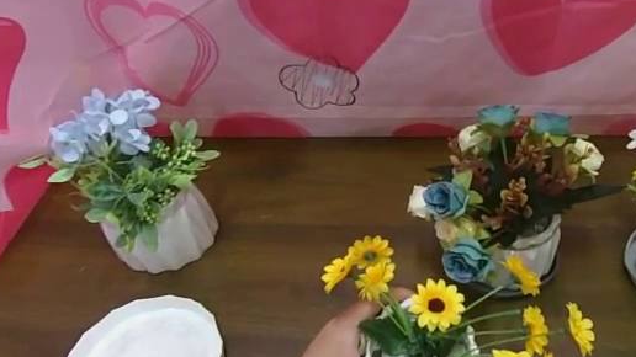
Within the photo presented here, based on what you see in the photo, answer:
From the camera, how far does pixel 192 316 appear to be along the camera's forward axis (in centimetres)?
53.9

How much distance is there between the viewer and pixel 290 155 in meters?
0.712

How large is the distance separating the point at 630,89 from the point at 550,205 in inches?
8.95

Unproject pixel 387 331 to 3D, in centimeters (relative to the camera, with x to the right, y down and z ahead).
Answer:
(5.2, 12.8, 42.7)

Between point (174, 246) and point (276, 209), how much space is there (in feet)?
0.393

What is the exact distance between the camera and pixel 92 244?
65.5 centimetres

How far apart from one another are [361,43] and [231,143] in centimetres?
25.4

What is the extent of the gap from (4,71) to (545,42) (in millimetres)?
548

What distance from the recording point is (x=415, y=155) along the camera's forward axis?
679 mm

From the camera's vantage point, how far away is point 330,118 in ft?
2.233

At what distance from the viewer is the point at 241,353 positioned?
1.728 ft

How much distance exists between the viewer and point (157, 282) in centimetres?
59.5

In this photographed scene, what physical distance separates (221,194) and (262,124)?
0.348 ft

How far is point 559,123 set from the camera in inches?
17.25

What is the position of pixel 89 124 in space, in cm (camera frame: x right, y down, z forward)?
(-19.3, -5.2, 51.6)

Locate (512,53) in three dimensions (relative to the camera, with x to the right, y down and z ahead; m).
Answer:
(0.195, -0.140, 0.554)

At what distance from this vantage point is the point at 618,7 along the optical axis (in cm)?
50.2
